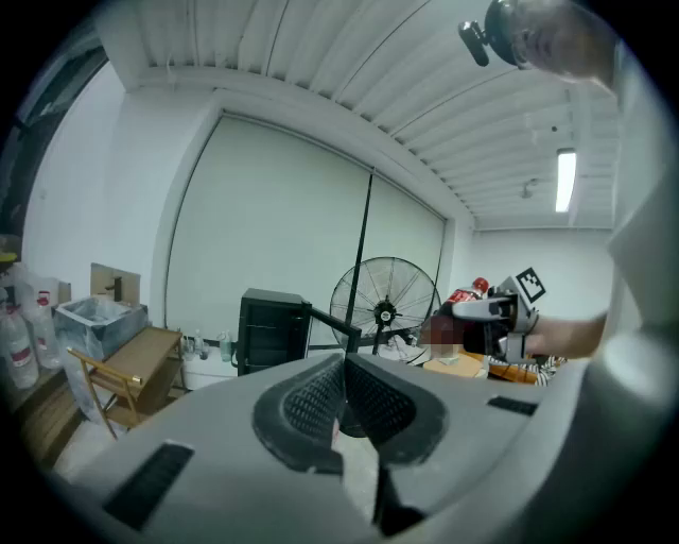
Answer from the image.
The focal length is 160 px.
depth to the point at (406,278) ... 1.0 m.
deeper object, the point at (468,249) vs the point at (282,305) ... The point at (468,249).
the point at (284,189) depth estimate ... 1.3 m.
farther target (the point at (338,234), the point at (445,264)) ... The point at (445,264).
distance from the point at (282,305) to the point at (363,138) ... 1.8 m.
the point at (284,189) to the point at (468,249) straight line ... 3.4 m.
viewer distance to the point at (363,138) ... 1.4 m.
